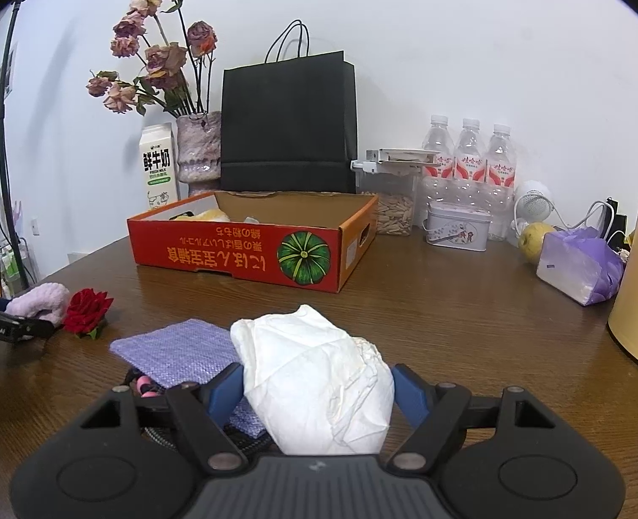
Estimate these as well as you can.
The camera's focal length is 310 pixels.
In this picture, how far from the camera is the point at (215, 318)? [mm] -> It's 285 mm away.
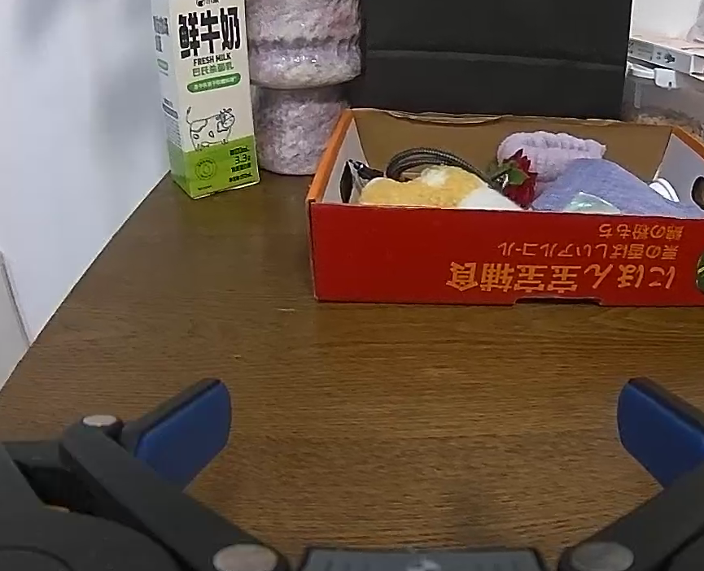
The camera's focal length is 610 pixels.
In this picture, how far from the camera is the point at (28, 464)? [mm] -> It's 89 mm away.
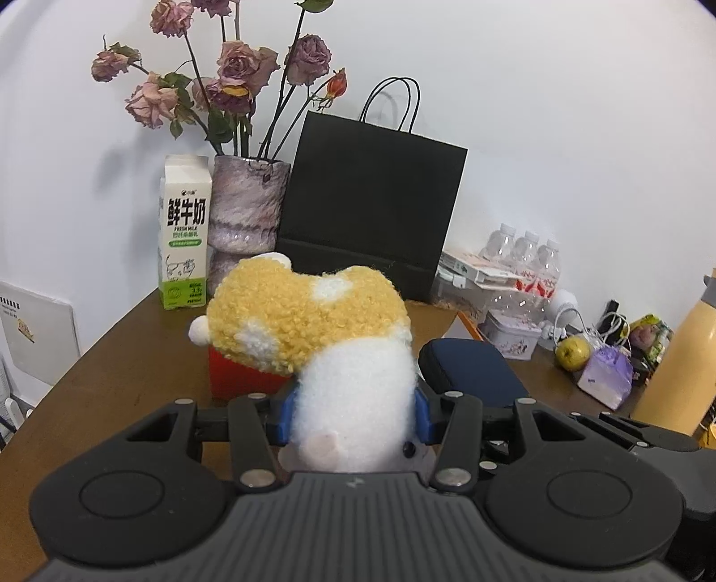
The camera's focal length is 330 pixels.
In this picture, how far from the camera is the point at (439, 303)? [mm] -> It's 554 mm away.
